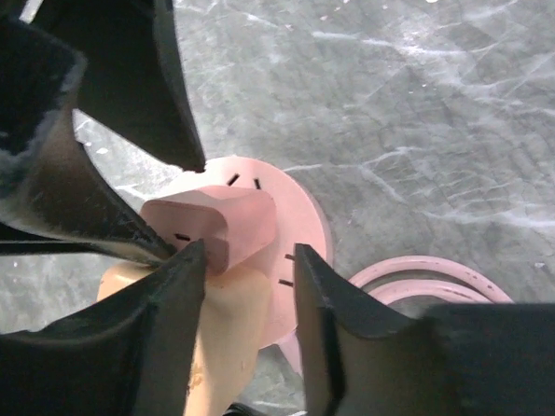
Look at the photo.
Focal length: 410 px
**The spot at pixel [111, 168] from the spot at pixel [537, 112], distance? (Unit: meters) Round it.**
Just about 0.25m.

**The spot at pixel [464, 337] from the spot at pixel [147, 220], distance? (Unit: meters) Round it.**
Just about 0.14m.

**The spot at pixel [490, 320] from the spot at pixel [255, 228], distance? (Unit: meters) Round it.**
Just about 0.14m.

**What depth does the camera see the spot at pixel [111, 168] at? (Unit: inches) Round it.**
Maybe 10in.

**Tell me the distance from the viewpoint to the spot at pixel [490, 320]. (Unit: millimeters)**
Roughly 35mm from the viewpoint.

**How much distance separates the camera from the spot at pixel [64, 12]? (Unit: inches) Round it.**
About 4in.

